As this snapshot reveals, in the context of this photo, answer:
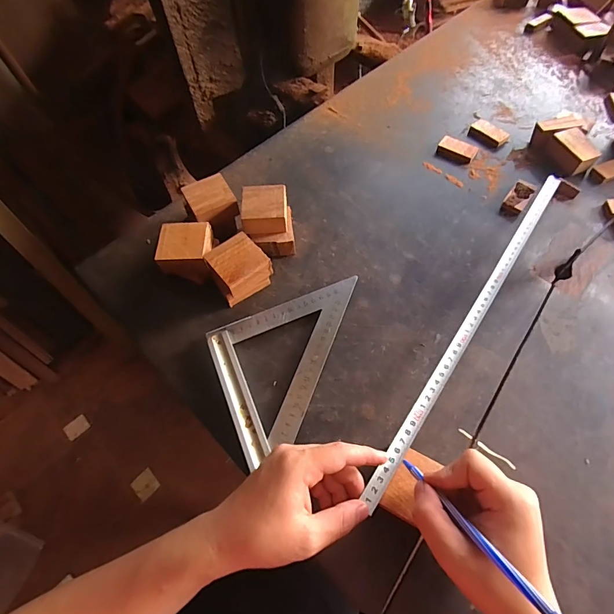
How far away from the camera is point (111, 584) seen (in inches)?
11.14

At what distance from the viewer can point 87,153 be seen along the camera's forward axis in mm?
1223

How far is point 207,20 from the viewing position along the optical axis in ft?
2.08

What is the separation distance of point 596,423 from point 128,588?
1.459ft

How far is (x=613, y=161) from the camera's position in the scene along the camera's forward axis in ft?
1.77

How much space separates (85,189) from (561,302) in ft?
4.69

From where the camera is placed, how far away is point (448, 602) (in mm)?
309

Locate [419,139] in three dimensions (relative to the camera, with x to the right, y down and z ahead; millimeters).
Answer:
(177, -263, 581)

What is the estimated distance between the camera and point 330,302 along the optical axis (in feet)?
1.44

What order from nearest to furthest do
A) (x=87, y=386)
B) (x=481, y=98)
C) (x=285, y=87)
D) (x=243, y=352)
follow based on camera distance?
(x=243, y=352) < (x=481, y=98) < (x=285, y=87) < (x=87, y=386)

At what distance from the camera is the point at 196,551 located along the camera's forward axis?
0.27m

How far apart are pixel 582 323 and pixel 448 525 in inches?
11.82

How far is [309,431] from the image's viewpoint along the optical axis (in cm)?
37.3

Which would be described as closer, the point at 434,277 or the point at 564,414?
the point at 564,414

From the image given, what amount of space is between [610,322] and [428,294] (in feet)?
0.66

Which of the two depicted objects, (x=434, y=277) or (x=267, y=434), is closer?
(x=267, y=434)

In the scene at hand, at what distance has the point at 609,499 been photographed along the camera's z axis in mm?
338

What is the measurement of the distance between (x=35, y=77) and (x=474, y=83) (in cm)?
108.6

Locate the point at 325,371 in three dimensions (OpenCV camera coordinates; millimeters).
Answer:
(20, 70, 401)

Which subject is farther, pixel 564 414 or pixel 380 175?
pixel 380 175

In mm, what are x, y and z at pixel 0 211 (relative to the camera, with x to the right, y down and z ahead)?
(-696, -217, 839)

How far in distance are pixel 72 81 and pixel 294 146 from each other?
35.71 inches

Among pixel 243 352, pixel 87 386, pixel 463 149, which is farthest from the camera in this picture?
pixel 87 386
